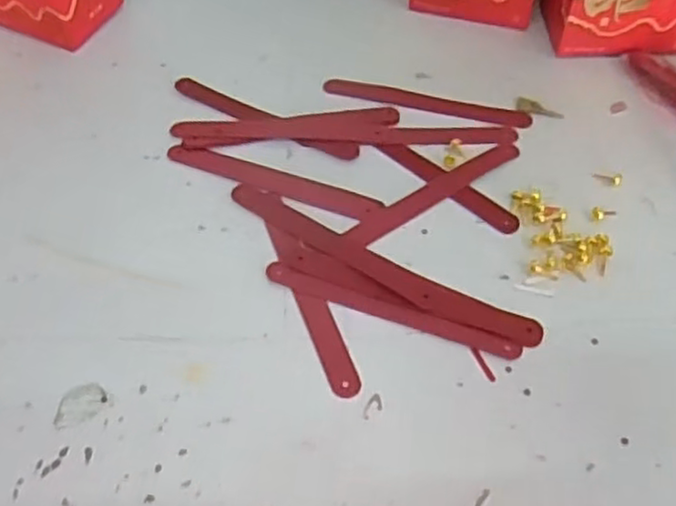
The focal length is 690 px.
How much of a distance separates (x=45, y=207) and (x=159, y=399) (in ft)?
0.468

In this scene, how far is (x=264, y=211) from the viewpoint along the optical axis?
0.381m

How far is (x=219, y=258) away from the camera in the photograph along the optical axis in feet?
1.197

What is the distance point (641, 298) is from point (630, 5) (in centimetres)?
19.4

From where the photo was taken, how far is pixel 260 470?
29.5cm

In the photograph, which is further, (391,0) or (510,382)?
(391,0)

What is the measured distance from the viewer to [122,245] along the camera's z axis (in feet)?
1.221

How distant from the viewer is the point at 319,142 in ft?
1.355

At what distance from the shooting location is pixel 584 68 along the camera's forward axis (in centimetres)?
44.9

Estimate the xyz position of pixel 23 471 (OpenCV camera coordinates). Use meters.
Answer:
(-0.135, 0.094, 0.294)

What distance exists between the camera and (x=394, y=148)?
0.409m

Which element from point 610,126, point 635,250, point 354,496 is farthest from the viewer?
point 610,126

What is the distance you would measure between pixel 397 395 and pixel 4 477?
174 mm

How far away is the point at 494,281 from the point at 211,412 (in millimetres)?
155

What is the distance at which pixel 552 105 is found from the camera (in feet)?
1.407

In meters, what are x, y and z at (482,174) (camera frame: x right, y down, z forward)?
(0.083, -0.045, 0.395)

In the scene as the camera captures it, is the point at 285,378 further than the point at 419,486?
Yes

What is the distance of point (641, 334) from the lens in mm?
332

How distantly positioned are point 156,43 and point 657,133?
1.084 ft

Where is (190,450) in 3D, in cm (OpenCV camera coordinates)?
(-6.5, 8.6, 30.1)

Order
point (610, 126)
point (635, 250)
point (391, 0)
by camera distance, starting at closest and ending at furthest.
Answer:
point (635, 250) → point (610, 126) → point (391, 0)

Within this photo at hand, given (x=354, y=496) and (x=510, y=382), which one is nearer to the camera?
(x=354, y=496)

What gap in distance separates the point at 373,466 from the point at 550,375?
3.69 inches
